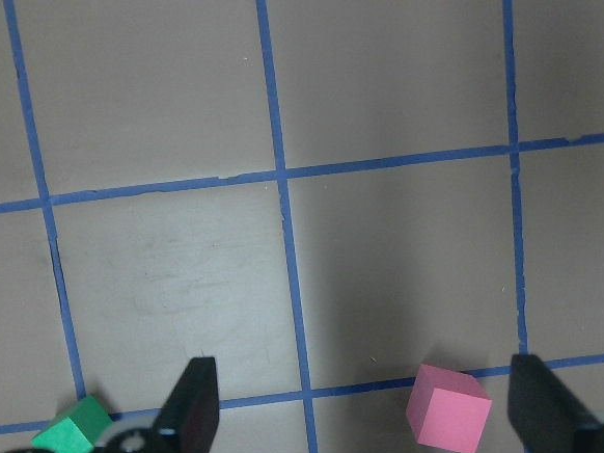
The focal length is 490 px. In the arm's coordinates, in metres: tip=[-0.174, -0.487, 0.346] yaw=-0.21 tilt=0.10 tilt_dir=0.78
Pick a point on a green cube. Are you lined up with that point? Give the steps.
Green cube: pixel (77, 427)
Spot straight below the gripper: (329, 243)
Gap right in the image ≈ -0.251 m
Gap up in the image ≈ -0.170 m
Image right, in the arm's axes = (cos(yaw), sin(yaw)) = (cos(-0.21), sin(-0.21)) = (0.978, -0.208)
Image up, in the arm's axes = (-sin(yaw), cos(yaw)) = (0.208, 0.978)
Move = gap right × image right + gap up × image up = -0.251 × (0.978, -0.208) + (-0.170) × (0.208, 0.978) = (-0.281, -0.114) m
Target = tip + move = (-0.174, -0.487) + (-0.281, -0.114) = (-0.455, -0.601) m
Length of the move = √((-0.281)² + (-0.114)²) = 0.303 m
Lined up (within 0.02 m)? 0.303 ≥ 0.02, so no
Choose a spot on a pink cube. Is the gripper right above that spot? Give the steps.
Pink cube: pixel (449, 408)
Spot straight below the gripper: (329, 243)
Gap right in the image ≈ 0.113 m
Gap up in the image ≈ -0.158 m
Image right, in the arm's axes = (cos(yaw), sin(yaw)) = (cos(-0.21), sin(-0.21)) = (0.978, -0.208)
Image up, in the arm's axes = (-sin(yaw), cos(yaw)) = (0.208, 0.978)
Move = gap right × image right + gap up × image up = 0.113 × (0.978, -0.208) + (-0.158) × (0.208, 0.978) = (0.078, -0.178) m
Target = tip + move = (-0.174, -0.487) + (0.078, -0.178) = (-0.096, -0.665) m
Length of the move = √(0.078² + (-0.178)²) = 0.194 m
Lined up (within 0.02 m)? 0.194 ≥ 0.02, so no
